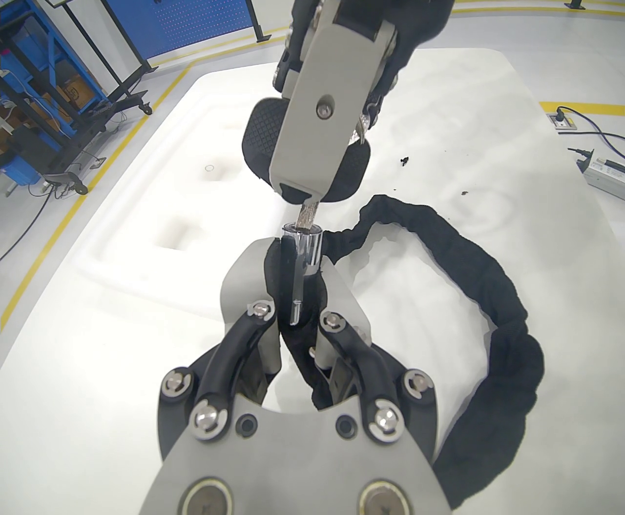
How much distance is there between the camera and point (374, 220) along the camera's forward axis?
0.207m

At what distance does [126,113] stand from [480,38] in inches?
123.50

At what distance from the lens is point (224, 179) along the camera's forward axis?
0.256 m

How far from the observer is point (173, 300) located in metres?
0.177

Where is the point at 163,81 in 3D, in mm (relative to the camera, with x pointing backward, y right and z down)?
(-2393, -1467, -1947)

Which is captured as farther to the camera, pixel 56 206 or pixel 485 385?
pixel 56 206

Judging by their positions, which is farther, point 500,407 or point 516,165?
point 516,165

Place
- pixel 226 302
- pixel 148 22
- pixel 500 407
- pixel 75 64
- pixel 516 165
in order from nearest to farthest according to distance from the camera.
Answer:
pixel 226 302 < pixel 500 407 < pixel 516 165 < pixel 75 64 < pixel 148 22

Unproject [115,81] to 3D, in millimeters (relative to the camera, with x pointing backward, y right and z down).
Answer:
(-2428, -2073, -2029)

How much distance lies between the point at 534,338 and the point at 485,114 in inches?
11.53

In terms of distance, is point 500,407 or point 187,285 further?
point 187,285

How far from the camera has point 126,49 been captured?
2531 millimetres

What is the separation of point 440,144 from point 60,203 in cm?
239.5

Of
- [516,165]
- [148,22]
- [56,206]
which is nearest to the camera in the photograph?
[516,165]

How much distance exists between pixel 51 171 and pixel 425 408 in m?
2.471

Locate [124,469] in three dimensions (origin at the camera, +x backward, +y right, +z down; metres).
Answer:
(-0.158, -0.130, 0.156)

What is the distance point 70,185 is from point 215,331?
232.6 centimetres

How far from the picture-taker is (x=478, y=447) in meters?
0.125

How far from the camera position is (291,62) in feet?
0.238

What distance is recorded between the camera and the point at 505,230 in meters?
0.201

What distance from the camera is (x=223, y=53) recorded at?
94.01 inches

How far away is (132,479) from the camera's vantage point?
0.507ft

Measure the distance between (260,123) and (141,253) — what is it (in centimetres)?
19.4
